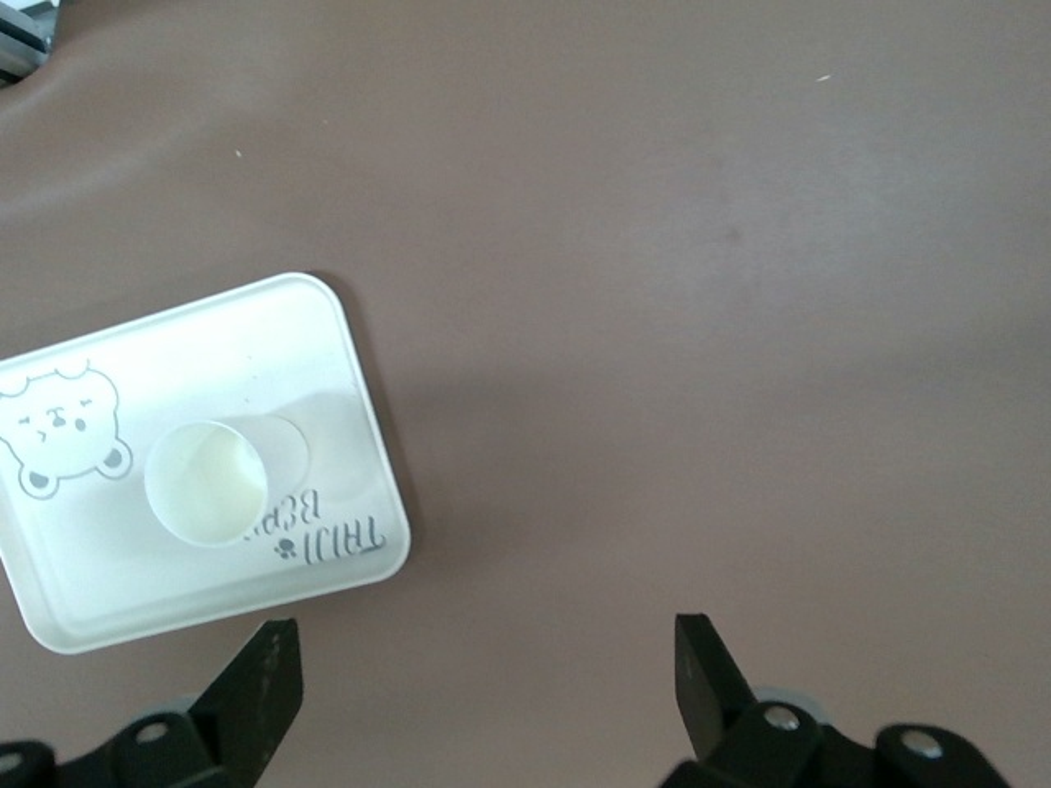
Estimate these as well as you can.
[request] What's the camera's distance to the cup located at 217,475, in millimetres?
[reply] I'd say 441 mm.
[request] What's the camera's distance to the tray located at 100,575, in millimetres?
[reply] I'd say 476 mm.
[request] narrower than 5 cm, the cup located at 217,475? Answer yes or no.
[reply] no
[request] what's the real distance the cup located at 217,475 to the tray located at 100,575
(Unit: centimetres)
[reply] It comes to 13.8 cm.
